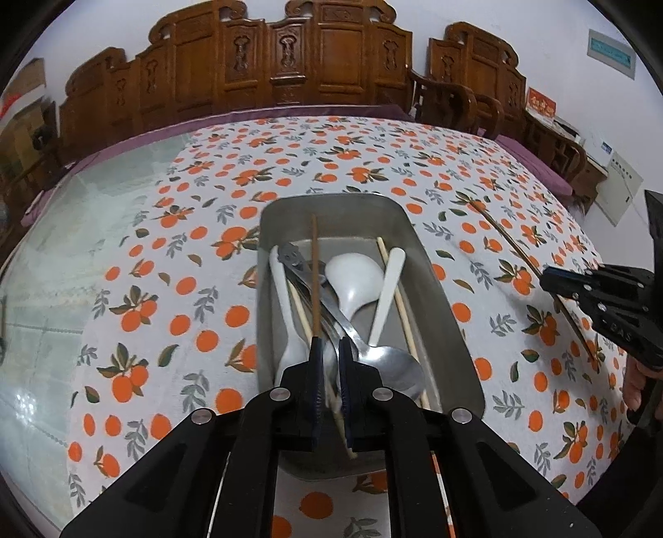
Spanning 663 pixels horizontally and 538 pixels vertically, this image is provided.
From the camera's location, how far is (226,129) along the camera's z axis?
46.9cm

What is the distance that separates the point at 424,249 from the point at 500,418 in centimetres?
15.5

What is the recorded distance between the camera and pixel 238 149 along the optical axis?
39.8cm

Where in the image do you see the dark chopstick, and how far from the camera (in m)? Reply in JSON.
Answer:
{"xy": [315, 273], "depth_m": 0.202}

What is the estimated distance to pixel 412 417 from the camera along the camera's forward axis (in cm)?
6.4

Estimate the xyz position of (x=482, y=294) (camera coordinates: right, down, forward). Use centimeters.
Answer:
(15.4, 1.3, 22.8)

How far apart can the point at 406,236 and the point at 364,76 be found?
117.1cm

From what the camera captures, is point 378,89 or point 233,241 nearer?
point 233,241

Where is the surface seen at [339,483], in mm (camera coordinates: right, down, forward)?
(5, 133, 128)

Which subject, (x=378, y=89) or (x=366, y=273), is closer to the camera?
(x=366, y=273)

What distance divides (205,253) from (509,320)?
31.9 cm

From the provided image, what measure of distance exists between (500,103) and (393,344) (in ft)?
3.031

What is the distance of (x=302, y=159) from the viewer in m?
0.371

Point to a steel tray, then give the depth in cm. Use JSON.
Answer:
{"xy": [439, 306], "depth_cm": 16.5}

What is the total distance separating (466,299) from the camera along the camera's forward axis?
0.732ft

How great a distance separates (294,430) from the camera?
0.063m

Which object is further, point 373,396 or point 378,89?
point 378,89

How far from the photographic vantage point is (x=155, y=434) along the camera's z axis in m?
0.132

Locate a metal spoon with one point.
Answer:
(394, 364)

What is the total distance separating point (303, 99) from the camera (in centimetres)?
96.0
